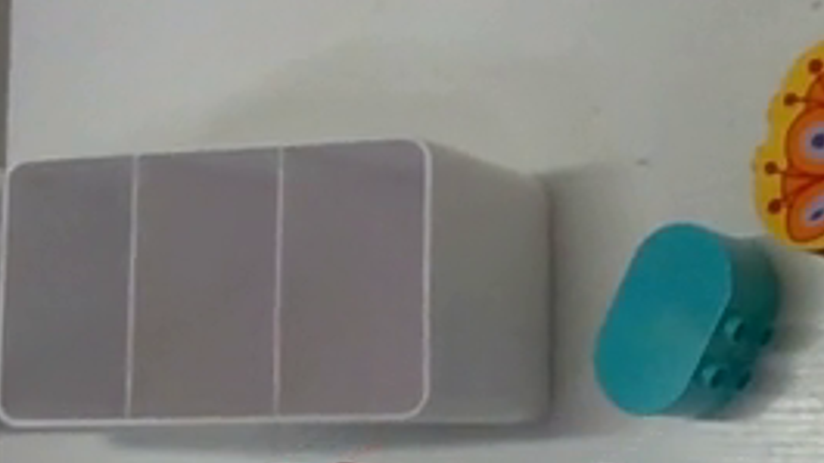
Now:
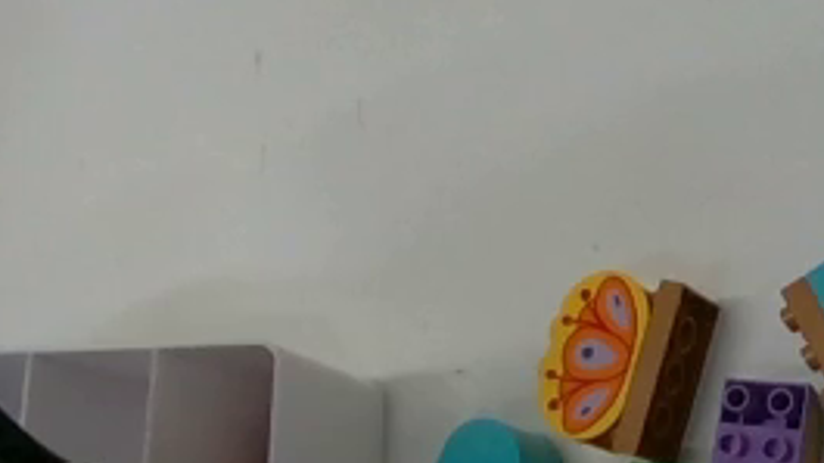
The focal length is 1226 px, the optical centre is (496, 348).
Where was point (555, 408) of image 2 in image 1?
[776, 211]
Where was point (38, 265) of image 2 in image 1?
[137, 47]
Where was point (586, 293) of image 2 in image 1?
[816, 65]
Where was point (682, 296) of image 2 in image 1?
out of view
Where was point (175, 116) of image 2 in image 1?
out of view
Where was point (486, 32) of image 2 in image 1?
out of view
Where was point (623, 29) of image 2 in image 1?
out of view
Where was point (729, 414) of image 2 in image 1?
out of view
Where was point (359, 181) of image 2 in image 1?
out of view
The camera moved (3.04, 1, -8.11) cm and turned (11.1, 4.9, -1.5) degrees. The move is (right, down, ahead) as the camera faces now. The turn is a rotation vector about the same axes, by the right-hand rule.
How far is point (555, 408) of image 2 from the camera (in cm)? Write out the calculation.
In image 1: (776, 211)
Lens distortion: small
With the camera's turn undone = (776, 211) rotated by (-11.1, -4.9, 1.5) degrees = (667, 456)
Parallax in x = 667 - 555 = 112 px
Pixels from centre = 667 - 496 = 171 px
Depth = (focal length × move right - pixels from centre × move ahead) / parallax = (1226 × 3.04 - 171 × (-8.11)) / 112 = (3727.04 - (-1386.81)) / 112 = 5113.85 / 112 = 45.7 cm
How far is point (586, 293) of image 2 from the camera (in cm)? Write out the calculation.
In image 1: (816, 65)
Lens distortion: small
With the camera's turn undone = (816, 65) rotated by (-11.1, -4.9, 1.5) degrees = (704, 317)
Parallax in x = 704 - 586 = 118 px
Pixels from centre = 704 - 496 = 208 px
Depth = (focal length × move right - pixels from centre × move ahead) / parallax = (1226 × 3.04 - 208 × (-8.11)) / 118 = (3727.04 - (-1686.88)) / 118 = 5413.92 / 118 = 45.9 cm
